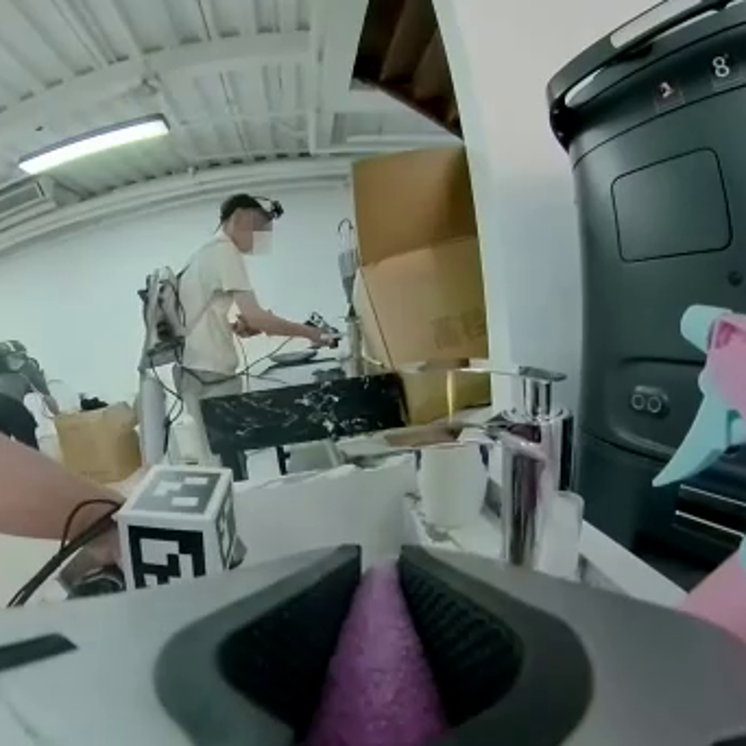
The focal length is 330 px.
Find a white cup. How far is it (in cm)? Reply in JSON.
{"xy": [452, 478], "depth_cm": 29.6}
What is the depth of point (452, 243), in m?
0.85
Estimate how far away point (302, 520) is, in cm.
37.7
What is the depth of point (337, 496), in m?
0.38
